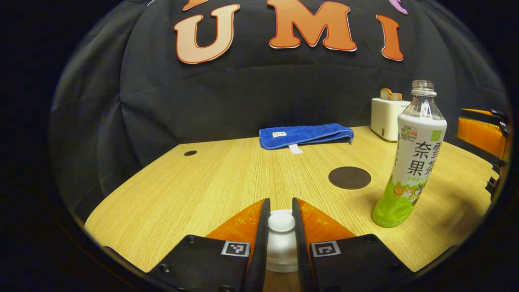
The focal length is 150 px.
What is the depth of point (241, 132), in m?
0.662
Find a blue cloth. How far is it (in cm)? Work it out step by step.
Position in the image: (301, 134)
Edge pixels: (260, 139), (353, 132)
Size in the image = sqrt((353 - 260)^2 + (139 - 132)^2) = 93 px
Physical size: about 35.3 cm
Depth = focal length * physical size / size in the image = 150 * 35.3 / 93 = 56.9 cm
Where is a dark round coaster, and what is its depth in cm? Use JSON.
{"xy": [350, 178], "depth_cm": 30.9}
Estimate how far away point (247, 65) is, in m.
0.540
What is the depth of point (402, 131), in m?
0.119
